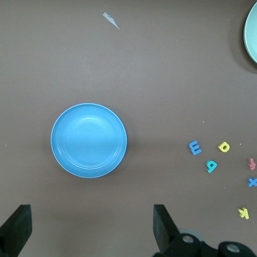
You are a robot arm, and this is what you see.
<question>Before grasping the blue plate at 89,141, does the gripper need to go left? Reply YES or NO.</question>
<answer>YES</answer>
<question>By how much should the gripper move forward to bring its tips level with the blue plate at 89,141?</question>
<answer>39.6 centimeters</answer>
